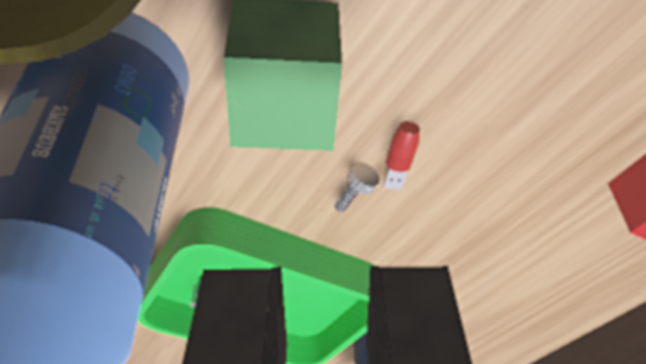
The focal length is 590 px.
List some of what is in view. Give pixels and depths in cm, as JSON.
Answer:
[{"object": "plug", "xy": [402, 153], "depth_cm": 24.7}, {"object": "block", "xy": [283, 73], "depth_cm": 18.7}, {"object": "bottle", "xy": [34, 279], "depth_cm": 13.2}, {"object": "tray", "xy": [266, 245], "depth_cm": 28.6}, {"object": "bolt", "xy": [359, 182], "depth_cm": 25.5}]

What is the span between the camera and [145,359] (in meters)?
0.395

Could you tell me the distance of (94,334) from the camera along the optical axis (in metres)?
0.138

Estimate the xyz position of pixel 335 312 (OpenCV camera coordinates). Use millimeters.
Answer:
(8, 78, 349)

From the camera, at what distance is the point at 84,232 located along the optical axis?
14.7 centimetres

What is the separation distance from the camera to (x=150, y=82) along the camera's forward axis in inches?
7.73

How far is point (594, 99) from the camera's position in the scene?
24.2 cm

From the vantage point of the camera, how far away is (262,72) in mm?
186

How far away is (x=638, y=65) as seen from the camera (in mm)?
230

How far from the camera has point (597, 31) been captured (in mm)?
219

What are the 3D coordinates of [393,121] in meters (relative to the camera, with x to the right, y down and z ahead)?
(0.030, -0.025, 0.249)

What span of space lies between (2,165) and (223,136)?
0.355ft
